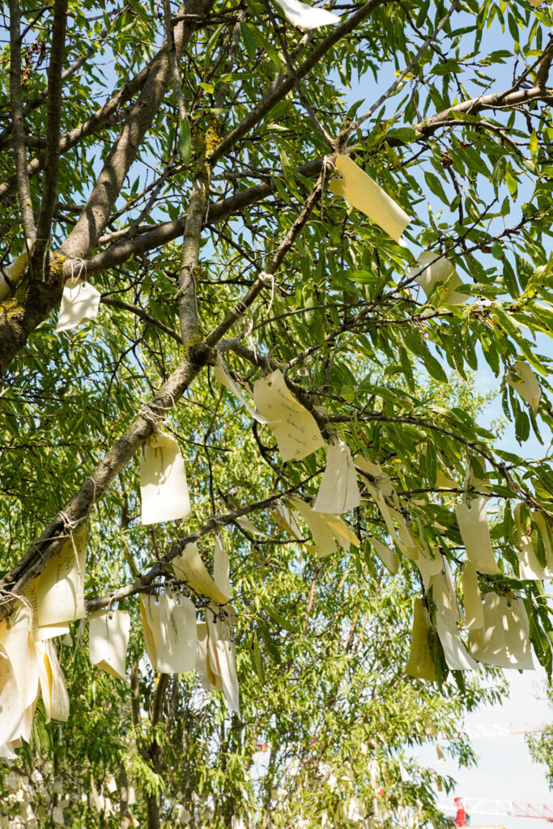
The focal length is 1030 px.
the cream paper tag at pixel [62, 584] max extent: 4.9in
